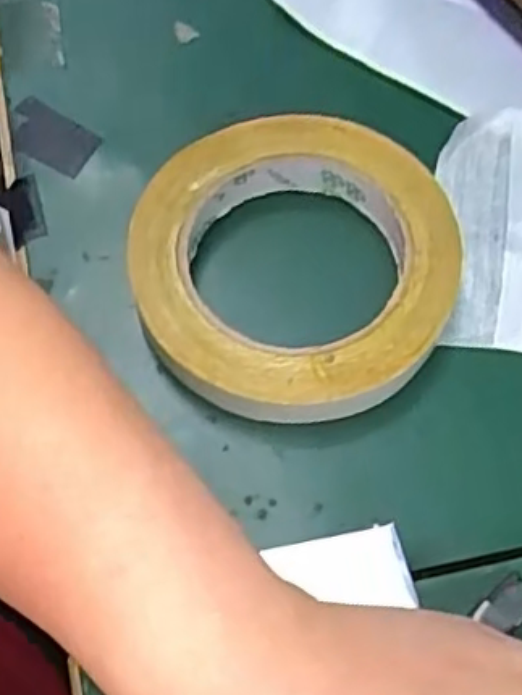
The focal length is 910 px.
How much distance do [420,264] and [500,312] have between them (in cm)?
3.6

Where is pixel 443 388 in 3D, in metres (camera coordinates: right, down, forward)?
(0.064, 0.015, 0.319)

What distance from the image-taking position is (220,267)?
35.6 cm

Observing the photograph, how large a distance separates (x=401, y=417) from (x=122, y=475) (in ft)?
0.380

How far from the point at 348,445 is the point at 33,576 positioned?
0.412 feet

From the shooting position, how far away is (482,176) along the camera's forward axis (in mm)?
355

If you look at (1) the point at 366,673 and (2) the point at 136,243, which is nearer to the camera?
(1) the point at 366,673

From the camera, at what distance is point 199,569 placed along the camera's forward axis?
224 millimetres

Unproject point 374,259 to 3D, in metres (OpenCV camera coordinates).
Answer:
(0.045, -0.034, 0.364)

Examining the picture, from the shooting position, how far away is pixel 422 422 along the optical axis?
313mm

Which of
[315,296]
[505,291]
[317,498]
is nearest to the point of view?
[317,498]

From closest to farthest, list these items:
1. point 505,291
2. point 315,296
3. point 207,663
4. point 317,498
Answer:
point 207,663 < point 317,498 < point 505,291 < point 315,296

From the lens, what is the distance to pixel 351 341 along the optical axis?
12.11 inches

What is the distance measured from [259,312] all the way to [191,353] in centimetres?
6.7

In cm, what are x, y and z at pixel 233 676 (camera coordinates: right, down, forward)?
(-0.7, 7.8, 20.7)

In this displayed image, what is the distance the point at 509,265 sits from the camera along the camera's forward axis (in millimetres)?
332

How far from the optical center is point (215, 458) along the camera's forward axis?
0.309 m

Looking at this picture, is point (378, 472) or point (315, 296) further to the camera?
point (315, 296)

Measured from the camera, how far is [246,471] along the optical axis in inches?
12.07

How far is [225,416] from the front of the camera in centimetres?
31.8

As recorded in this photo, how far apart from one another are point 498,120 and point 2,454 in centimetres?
23.1

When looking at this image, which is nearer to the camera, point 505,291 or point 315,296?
point 505,291

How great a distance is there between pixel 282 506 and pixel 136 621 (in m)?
0.096
